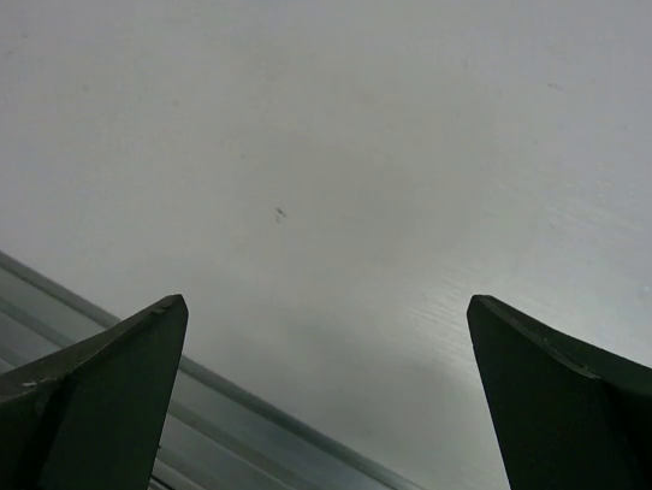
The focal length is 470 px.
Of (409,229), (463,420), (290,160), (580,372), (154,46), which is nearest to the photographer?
(580,372)

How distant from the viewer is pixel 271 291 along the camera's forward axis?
320 mm

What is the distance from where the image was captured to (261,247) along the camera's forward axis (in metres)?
0.329

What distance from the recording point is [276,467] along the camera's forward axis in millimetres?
295

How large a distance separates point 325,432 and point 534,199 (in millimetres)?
198

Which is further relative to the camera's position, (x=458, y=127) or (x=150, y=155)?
(x=150, y=155)

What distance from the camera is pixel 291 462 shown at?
29.4cm

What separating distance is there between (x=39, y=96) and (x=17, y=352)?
0.691 ft

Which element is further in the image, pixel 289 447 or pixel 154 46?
pixel 154 46

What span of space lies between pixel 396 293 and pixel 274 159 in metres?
0.129

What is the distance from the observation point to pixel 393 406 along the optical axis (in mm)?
290

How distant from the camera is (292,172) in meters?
0.337

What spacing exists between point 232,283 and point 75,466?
240mm

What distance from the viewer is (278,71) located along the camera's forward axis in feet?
1.175

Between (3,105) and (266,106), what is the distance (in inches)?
9.41

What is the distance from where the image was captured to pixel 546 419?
0.095m

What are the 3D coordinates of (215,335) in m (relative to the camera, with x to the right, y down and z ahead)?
(-0.074, 0.061, 0.321)

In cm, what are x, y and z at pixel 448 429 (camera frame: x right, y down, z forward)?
(7.2, 10.9, 28.1)

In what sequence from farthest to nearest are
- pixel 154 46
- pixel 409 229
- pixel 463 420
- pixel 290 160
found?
pixel 154 46 → pixel 290 160 → pixel 409 229 → pixel 463 420

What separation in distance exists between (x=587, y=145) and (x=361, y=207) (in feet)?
0.502

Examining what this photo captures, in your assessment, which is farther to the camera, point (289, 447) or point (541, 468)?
point (289, 447)

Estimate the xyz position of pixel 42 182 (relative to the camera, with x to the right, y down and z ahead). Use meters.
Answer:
(-0.227, -0.050, 0.377)

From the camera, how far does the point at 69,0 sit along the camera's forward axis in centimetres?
41.6
